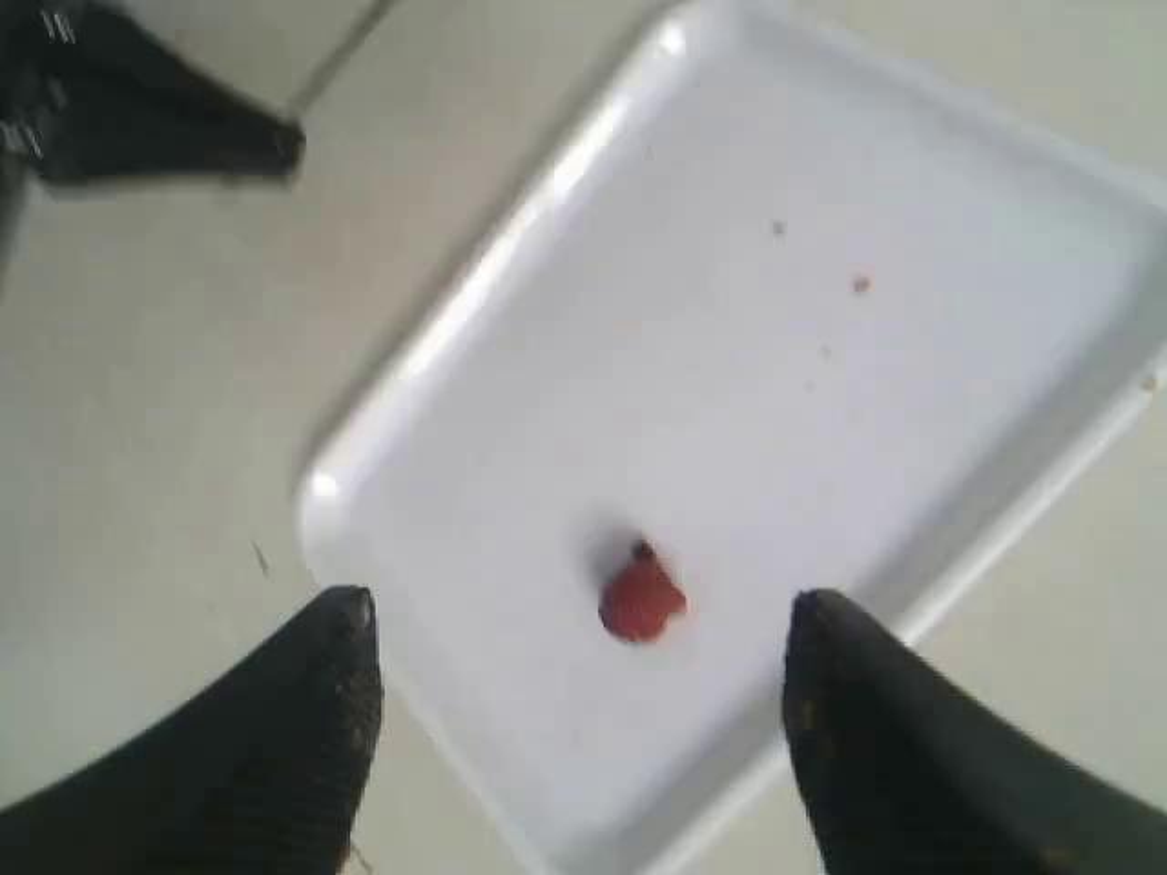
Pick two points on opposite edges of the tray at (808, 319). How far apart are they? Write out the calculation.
Real span ≈ 25.9 cm
Edge pixels: (416, 709), (1002, 111)
Span in the image = √((1002 − 416)² + (709 − 111)²) = 837 px
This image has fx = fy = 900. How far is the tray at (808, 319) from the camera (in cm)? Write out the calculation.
Distance from the camera = focal length × real span / span in the image = 900 × 25.9 / 837 = 27.8 cm
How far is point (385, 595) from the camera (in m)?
0.321
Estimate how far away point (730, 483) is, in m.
0.270
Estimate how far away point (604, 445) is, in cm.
29.2
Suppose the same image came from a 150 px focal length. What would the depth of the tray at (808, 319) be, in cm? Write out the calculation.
Distance from the camera = focal length × real span / span in the image = 150 × 25.9 / 837 = 4.6 cm
